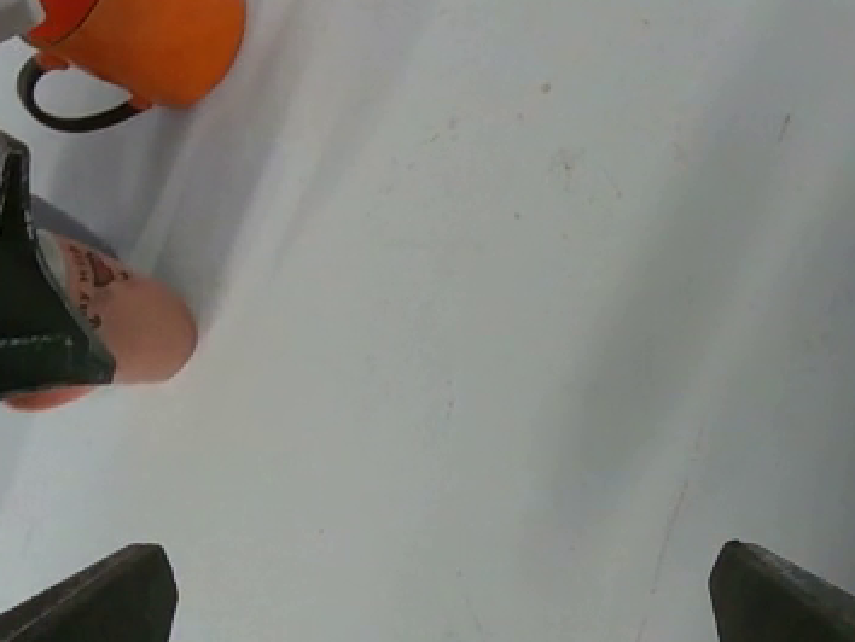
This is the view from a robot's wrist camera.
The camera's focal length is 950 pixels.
the orange mug sideways distance from gripper	Left by 14.5 cm.
